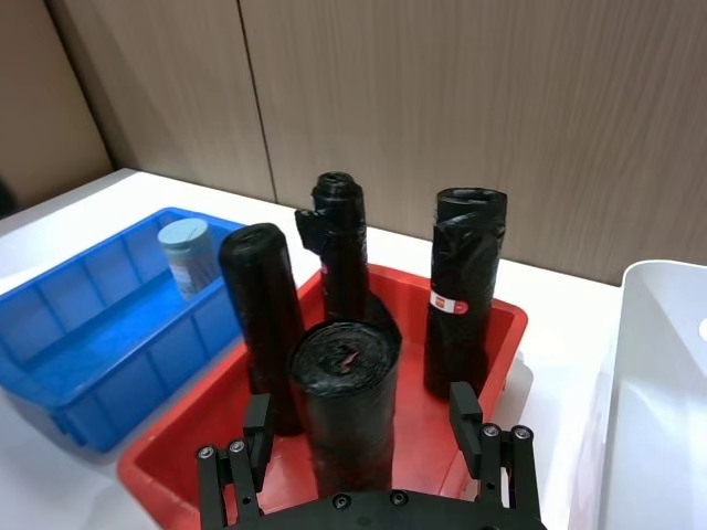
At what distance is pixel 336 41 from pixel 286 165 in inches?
7.42

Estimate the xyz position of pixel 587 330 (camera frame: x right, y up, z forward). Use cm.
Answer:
(22.4, -6.2, 41.0)

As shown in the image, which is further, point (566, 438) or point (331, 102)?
point (331, 102)

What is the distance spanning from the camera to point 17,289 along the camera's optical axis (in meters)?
0.39

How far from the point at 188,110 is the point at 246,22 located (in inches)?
7.46

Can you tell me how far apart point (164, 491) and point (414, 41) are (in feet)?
1.41

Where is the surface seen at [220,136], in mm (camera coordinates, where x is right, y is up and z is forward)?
(-195, 193, 646)

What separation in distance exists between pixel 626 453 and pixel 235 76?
1.906 feet

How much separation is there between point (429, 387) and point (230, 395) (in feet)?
0.51

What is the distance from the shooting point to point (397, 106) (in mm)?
477

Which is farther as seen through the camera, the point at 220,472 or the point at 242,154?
the point at 242,154

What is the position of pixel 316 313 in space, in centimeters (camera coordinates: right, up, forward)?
(-3.1, -4.2, 38.5)

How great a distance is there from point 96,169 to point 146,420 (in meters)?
0.62

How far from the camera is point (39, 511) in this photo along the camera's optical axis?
0.30 metres

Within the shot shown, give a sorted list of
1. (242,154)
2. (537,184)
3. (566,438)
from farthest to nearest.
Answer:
(242,154), (537,184), (566,438)

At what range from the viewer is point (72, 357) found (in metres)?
0.42

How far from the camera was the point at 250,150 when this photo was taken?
632 millimetres

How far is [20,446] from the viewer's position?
34.4 cm

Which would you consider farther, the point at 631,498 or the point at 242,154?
the point at 242,154

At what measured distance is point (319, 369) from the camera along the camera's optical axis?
0.566 ft

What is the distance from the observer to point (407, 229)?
564mm

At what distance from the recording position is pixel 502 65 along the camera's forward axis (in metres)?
0.40

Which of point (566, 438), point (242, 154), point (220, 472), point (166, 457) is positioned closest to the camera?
point (220, 472)
